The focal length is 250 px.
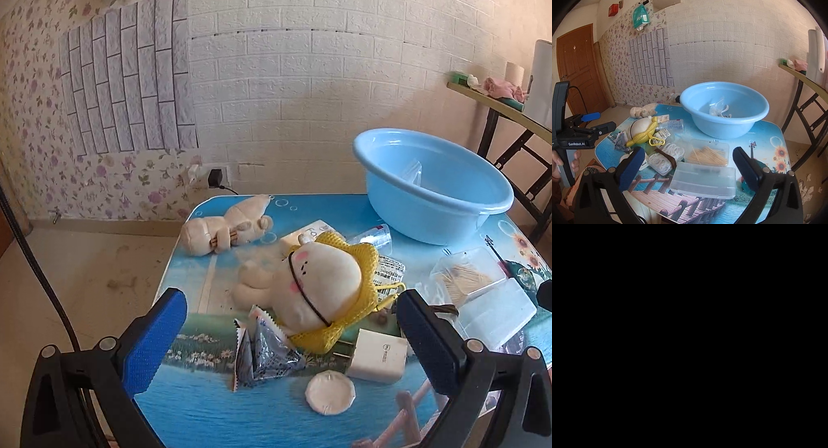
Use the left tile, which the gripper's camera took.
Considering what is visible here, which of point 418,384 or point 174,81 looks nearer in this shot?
point 418,384

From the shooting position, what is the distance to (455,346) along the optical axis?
5.8 cm

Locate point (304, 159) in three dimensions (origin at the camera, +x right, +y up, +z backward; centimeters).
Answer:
(10.0, 23.0, -86.3)

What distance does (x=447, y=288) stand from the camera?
8.62 inches

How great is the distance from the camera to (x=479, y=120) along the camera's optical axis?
2.201 feet

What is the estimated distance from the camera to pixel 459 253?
271 mm

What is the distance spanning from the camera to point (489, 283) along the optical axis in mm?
212

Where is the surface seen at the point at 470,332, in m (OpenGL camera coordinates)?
(0.171, -0.100, -0.156)

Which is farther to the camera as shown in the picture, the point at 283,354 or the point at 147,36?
the point at 147,36

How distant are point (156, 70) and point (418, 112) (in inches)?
36.32

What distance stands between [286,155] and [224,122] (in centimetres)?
25.1

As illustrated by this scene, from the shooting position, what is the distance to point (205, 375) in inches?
7.04

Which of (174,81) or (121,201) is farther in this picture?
(121,201)

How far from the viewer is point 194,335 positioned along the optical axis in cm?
21.0

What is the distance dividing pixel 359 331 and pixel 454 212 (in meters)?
0.161

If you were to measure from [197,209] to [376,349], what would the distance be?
0.313m

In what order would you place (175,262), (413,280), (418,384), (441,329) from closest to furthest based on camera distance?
(441,329) → (418,384) → (413,280) → (175,262)

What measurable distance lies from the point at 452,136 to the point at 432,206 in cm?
77.6

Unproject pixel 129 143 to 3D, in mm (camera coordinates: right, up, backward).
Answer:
(-592, 317, -841)

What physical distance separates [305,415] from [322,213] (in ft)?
0.869

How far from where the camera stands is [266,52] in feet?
2.075

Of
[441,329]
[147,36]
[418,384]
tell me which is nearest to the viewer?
[441,329]

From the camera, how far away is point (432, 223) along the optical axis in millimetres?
252
